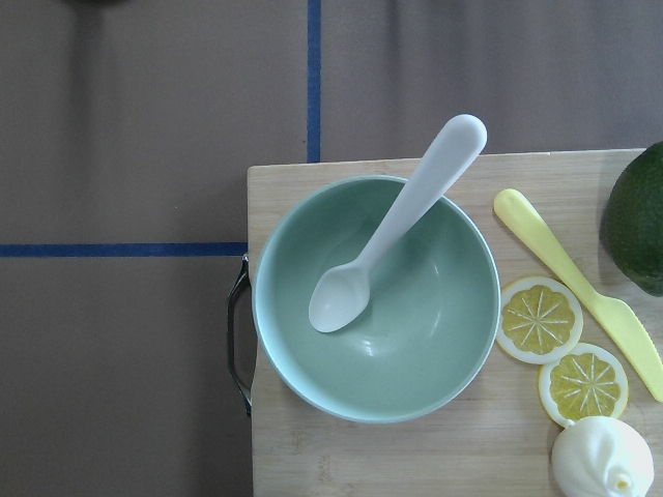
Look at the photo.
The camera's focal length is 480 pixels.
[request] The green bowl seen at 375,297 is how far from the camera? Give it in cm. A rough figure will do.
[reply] 31 centimetres
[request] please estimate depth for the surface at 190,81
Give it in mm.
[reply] 366 millimetres
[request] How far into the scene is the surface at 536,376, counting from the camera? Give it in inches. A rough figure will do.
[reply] 13 inches
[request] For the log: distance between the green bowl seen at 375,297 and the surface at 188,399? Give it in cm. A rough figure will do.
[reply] 16 centimetres
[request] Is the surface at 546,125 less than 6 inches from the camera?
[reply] No
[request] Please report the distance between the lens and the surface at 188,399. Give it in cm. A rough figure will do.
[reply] 36 centimetres
